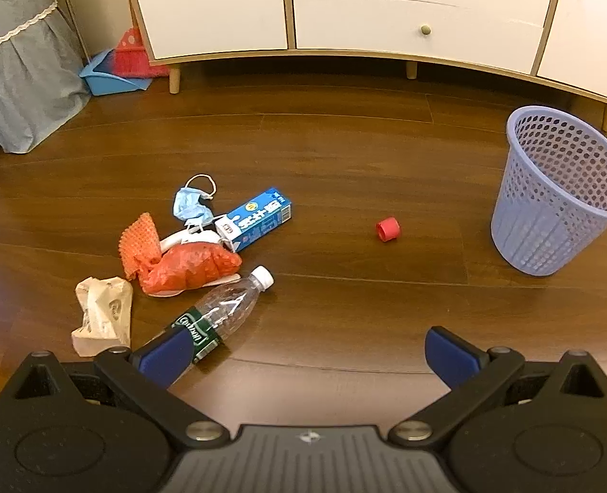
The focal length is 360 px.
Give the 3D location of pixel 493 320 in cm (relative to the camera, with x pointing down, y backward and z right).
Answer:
(11.5, -48.3, 29.1)

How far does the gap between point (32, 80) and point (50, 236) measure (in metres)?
0.556

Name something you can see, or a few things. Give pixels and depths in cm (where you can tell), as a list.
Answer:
- red bottle cap (388,229): 56.1 cm
- lilac mesh bin (562,192)
- crumpled paper bag (103,314): 44.9 cm
- red brush (120,68): 97.9 cm
- blue face mask (192,207): 59.7 cm
- blue milk carton (256,221): 56.0 cm

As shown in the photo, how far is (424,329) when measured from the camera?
19.11 inches

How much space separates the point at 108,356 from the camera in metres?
0.087

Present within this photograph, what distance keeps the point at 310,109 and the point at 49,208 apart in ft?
2.211

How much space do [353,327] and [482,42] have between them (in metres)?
0.703

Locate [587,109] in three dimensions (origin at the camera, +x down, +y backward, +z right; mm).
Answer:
(-445, -818, 921)

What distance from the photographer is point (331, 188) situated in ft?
2.140

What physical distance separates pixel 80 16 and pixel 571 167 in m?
1.489

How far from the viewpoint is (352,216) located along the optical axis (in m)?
0.613

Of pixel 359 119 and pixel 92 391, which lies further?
pixel 359 119

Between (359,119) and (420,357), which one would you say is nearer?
(420,357)

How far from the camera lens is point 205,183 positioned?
68.1cm

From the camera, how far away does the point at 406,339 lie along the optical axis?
479mm

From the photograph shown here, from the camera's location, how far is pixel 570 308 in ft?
1.568

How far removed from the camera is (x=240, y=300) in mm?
485

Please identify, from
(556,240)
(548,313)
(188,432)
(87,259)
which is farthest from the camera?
(87,259)
